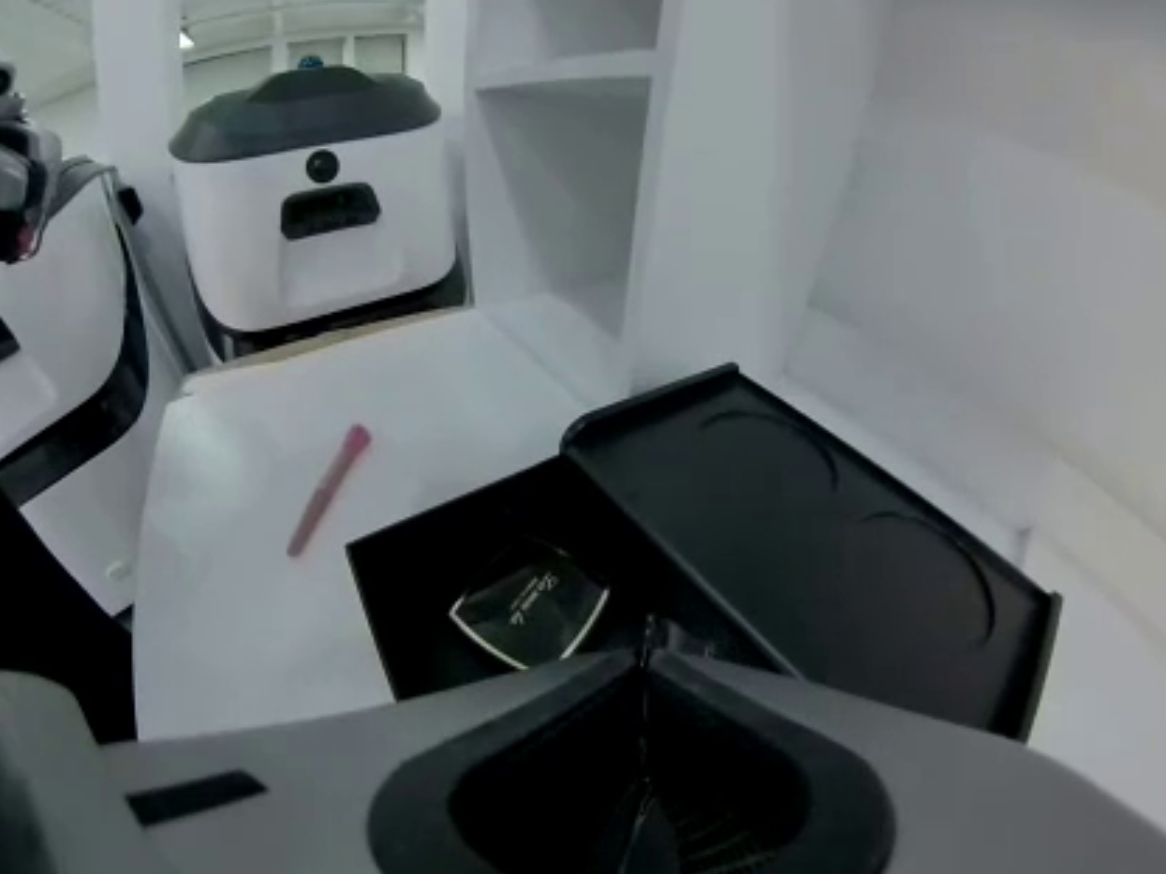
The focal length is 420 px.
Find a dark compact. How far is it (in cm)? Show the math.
Location: (526, 608)
Endpoints: (491, 654), (572, 560)
Apparent size = √((572 - 491)² + (654 - 560)²) = 124 px
Real size ≈ 6.1 cm
Depth = focal length · real size / apparent size = 420 · 6.1 / 124 = 20.7 cm
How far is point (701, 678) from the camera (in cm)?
9.1
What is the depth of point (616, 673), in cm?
9.6
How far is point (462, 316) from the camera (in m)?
0.47
